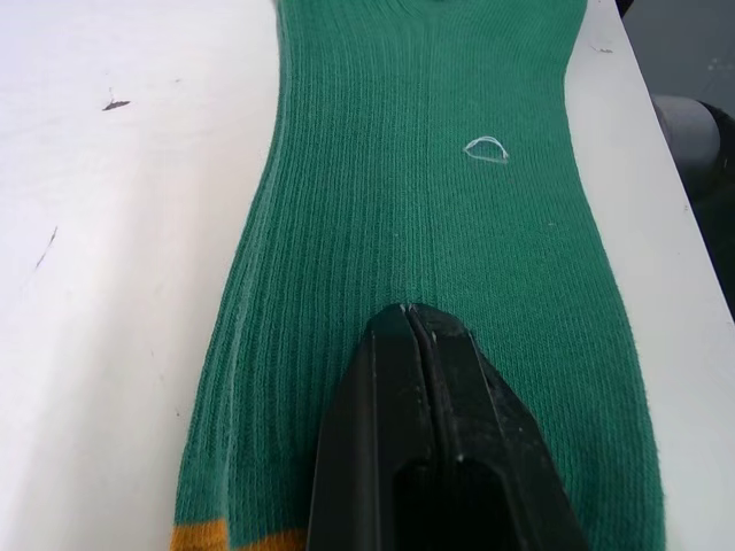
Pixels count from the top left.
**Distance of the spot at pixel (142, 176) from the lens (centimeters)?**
Roughly 12 cm.

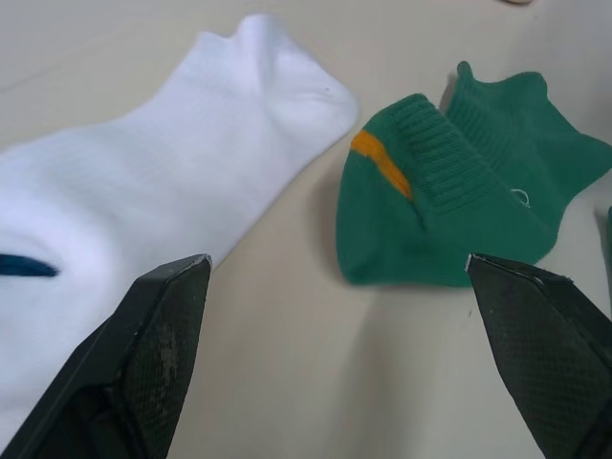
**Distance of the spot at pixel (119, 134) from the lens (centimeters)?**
Roughly 17 cm.

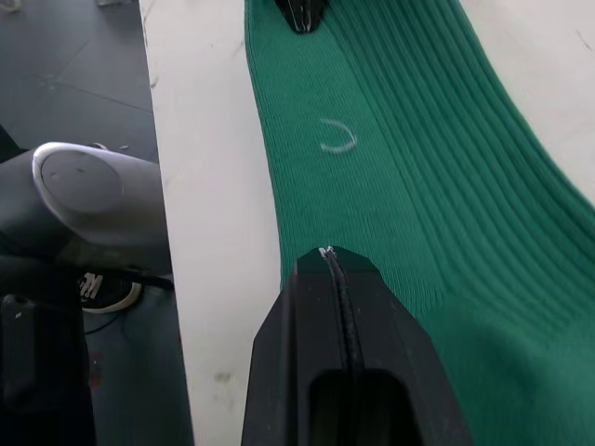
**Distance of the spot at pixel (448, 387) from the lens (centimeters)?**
Roughly 6 cm.

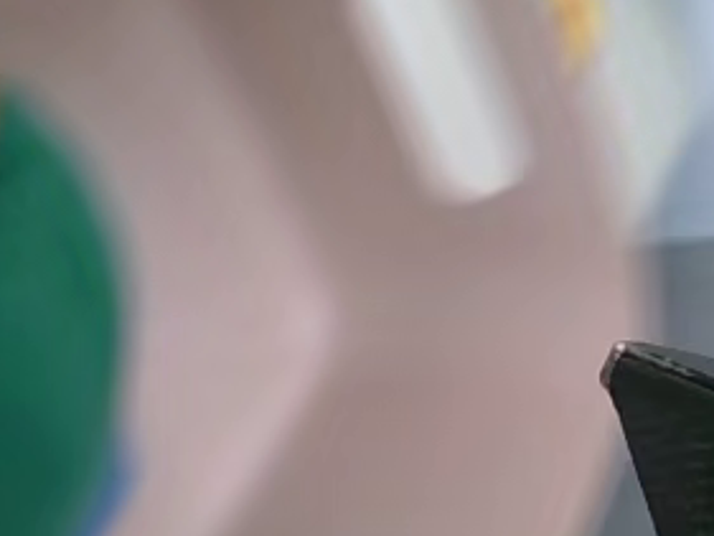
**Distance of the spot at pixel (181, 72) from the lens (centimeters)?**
Roughly 27 cm.

